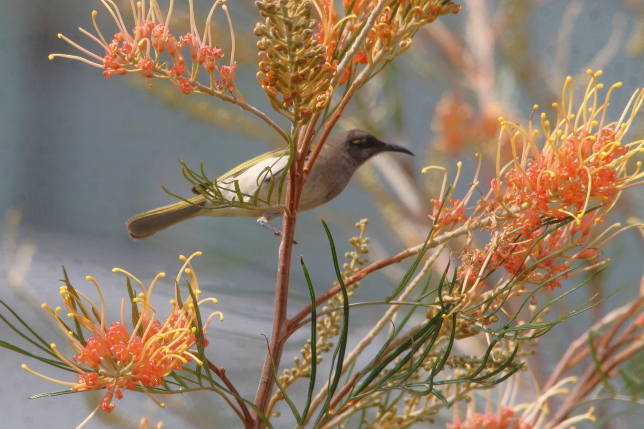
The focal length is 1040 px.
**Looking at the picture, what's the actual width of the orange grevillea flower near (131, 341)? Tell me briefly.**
Around 9.0 centimeters, I'd say.

